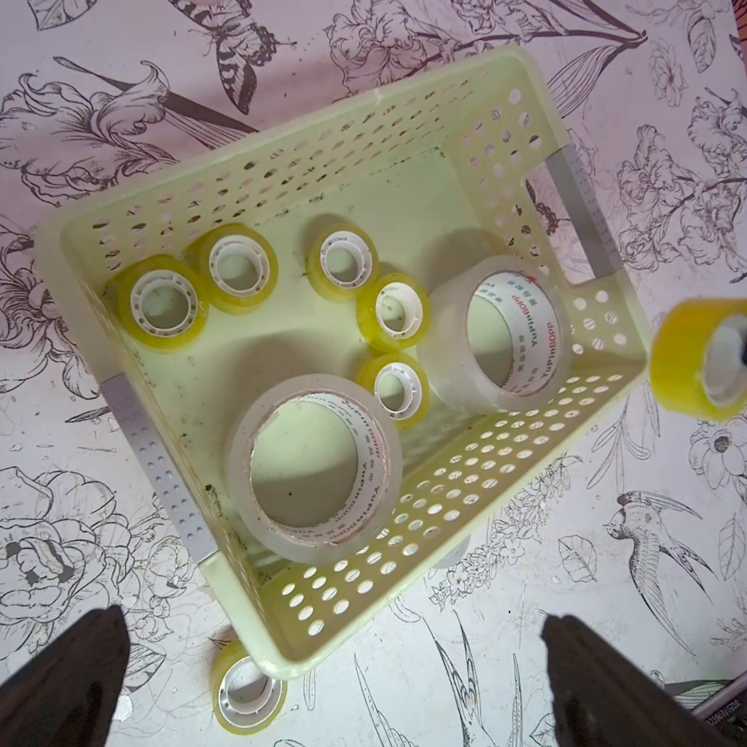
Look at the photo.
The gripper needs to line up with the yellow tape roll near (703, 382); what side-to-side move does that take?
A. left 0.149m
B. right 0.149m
B
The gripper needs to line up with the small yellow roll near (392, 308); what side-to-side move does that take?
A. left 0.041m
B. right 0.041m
B
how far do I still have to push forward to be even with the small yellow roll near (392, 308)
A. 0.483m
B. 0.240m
B
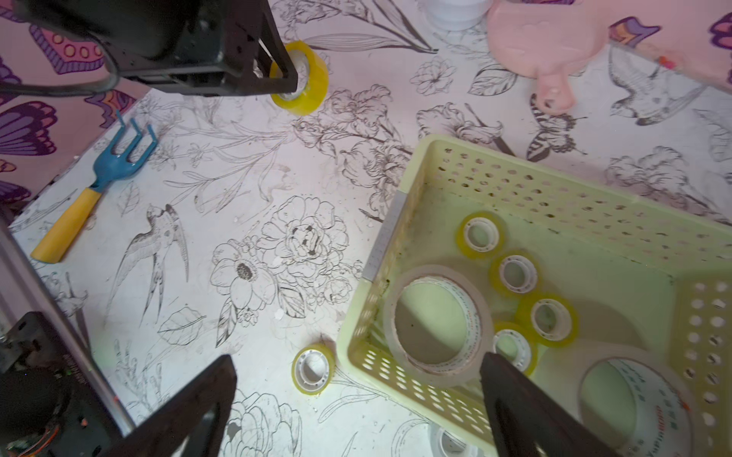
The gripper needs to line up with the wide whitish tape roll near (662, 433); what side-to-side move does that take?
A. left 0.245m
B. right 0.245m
B
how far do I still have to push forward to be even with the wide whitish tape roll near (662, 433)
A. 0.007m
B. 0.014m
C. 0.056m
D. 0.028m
C
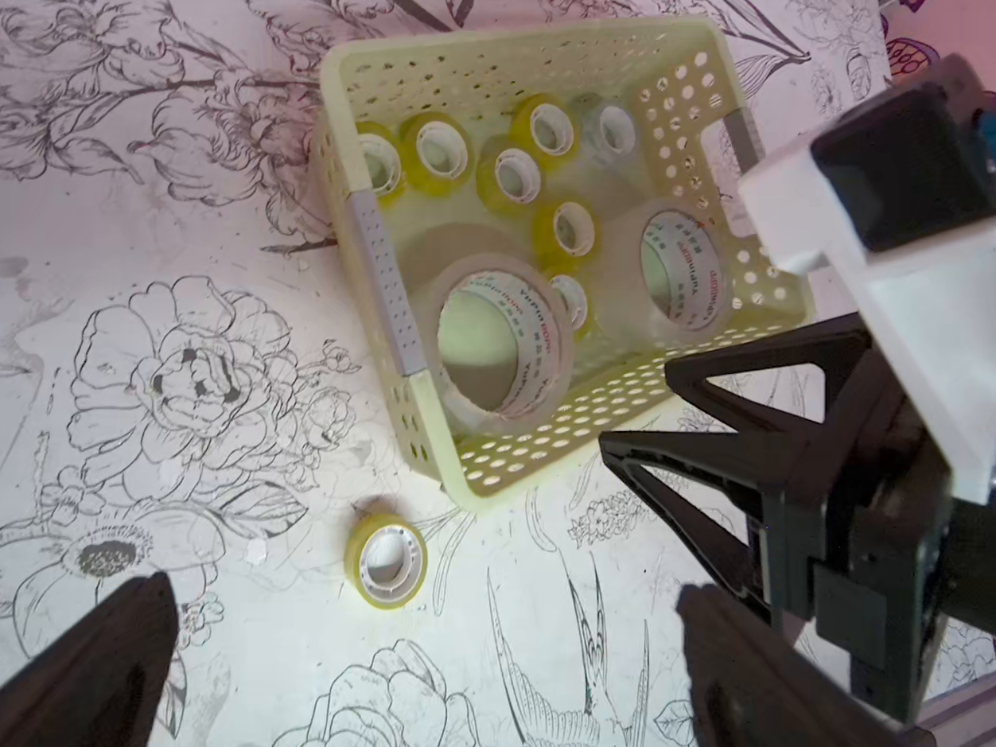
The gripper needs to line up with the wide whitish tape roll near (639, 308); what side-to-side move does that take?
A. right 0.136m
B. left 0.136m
A
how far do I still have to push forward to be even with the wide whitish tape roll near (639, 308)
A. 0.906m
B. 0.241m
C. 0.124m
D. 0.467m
B
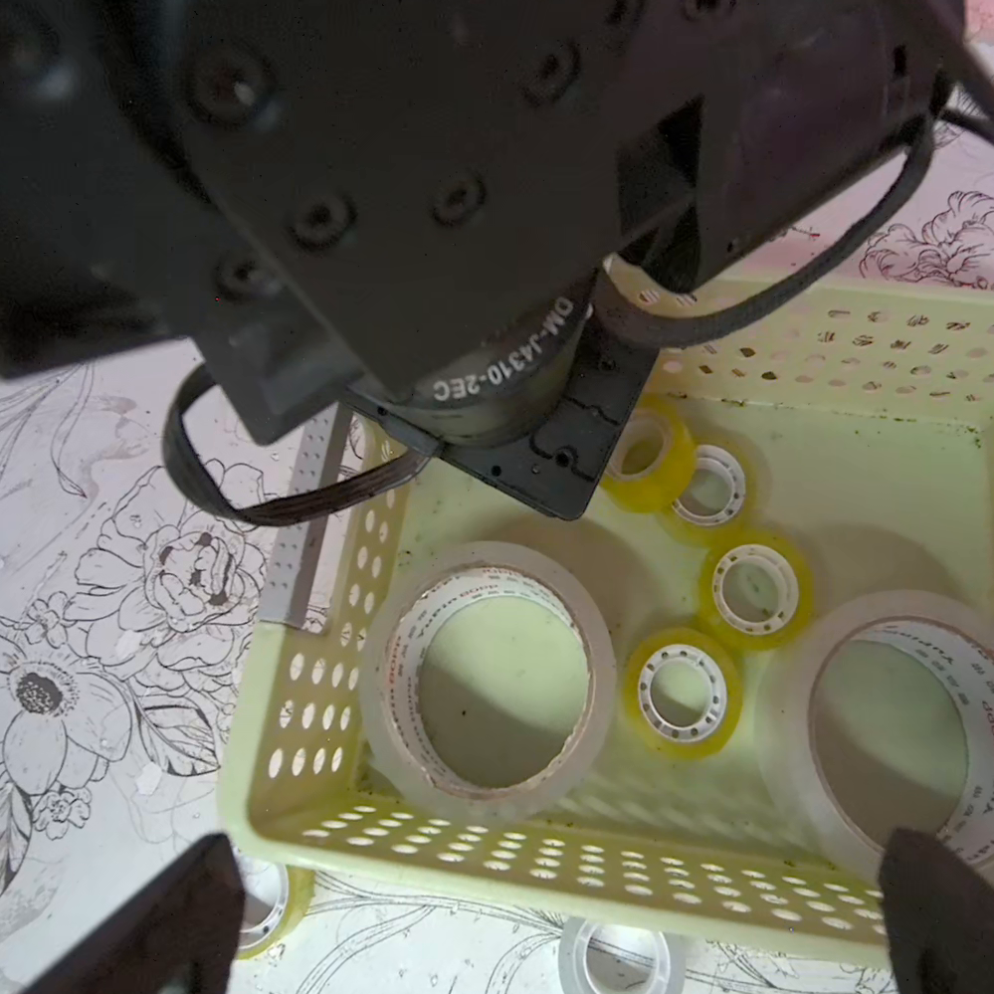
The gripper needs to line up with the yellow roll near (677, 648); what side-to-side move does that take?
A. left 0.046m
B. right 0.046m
B
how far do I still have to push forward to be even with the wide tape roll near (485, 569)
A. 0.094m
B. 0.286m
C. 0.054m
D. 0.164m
D
